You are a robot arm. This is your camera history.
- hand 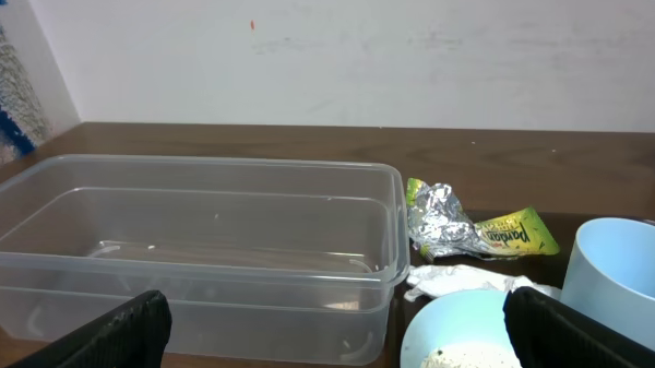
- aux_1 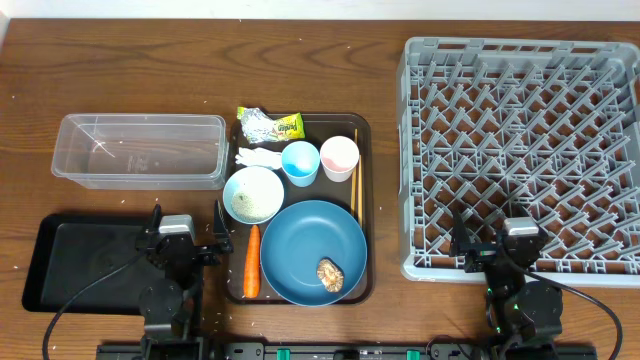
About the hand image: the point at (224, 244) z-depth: 363 mm
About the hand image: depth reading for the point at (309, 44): 560 mm
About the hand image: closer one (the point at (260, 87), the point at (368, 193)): the point at (368, 193)
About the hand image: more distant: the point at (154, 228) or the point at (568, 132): the point at (568, 132)
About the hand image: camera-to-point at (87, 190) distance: 352 mm
